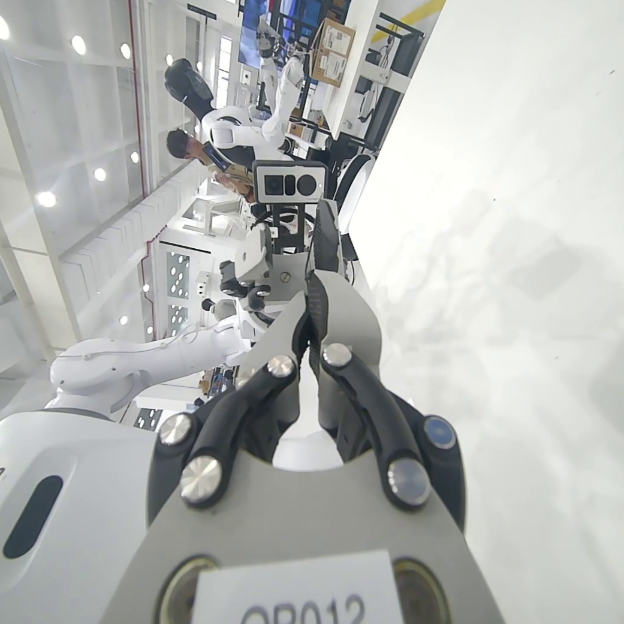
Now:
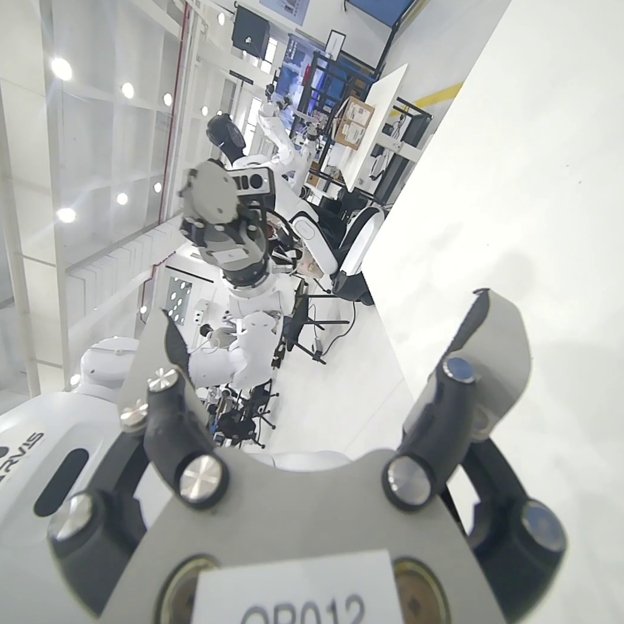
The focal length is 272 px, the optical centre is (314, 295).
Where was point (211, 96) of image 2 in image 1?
[174, 40]
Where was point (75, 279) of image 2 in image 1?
[71, 265]
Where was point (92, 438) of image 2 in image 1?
[65, 462]
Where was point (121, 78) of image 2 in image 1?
[69, 30]
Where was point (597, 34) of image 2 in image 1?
out of view
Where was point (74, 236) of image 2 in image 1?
[60, 220]
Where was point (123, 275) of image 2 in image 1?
[118, 256]
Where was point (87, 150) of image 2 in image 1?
[50, 123]
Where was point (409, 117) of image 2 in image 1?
[398, 39]
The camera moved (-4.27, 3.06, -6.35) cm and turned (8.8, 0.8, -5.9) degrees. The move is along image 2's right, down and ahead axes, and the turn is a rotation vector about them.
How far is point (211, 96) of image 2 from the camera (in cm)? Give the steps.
Match in image 1: (174, 40)
Lens distortion: small
Without the rotation = (174, 40) rotated by (-8.8, -0.8, 5.9) degrees = (208, 97)
Shift in x = 208 - 211 = -3 px, too small to triangulate
Depth by eye ~ 519.6 cm
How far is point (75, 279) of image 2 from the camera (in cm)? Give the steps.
Match in image 1: (71, 265)
Lens distortion: too large to triangulate
Depth by eye ~ 400.4 cm
